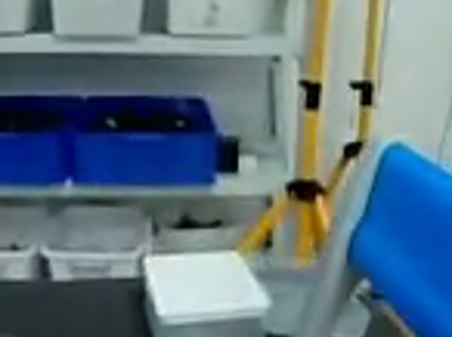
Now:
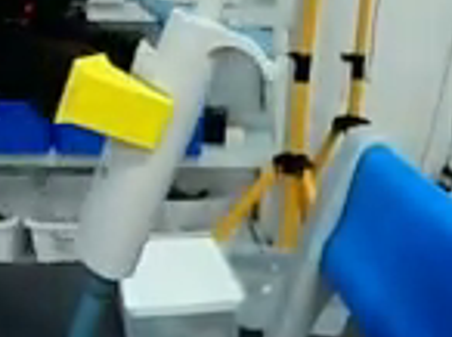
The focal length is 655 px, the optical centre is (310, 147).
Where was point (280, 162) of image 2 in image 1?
[292, 188]
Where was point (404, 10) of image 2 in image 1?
[410, 38]
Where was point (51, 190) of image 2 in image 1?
[66, 220]
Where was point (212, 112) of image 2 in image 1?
[224, 141]
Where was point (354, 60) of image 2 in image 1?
[363, 87]
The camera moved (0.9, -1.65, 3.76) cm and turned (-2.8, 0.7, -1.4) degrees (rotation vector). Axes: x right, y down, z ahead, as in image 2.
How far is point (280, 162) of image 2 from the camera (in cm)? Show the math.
Match in image 1: (292, 188)
Lens distortion: small
With the camera's turn undone = (292, 188) rotated by (2.8, -0.7, 1.4) degrees = (283, 155)
Disparity in y = 155 - 162 = -7 px, too small to triangulate
Estimated depth: about 183.9 cm
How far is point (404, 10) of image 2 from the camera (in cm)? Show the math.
Match in image 1: (410, 38)
Lens distortion: small
With the camera's turn undone = (410, 38) rotated by (2.8, -0.7, 1.4) degrees = (406, 7)
Disparity in y = 7 - 10 = -3 px, too small to triangulate
Estimated depth: about 249.2 cm
